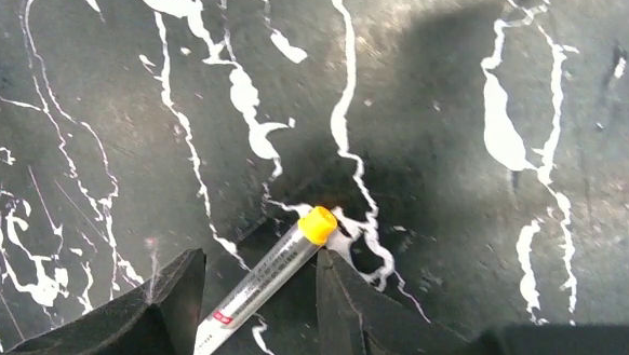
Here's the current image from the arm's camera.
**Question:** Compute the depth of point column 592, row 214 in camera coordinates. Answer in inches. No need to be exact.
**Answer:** 5 in

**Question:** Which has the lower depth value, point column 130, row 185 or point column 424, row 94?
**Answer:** Point column 424, row 94

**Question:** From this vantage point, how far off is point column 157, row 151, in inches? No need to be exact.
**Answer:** 6 in

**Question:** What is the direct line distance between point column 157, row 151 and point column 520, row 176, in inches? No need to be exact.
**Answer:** 4 in

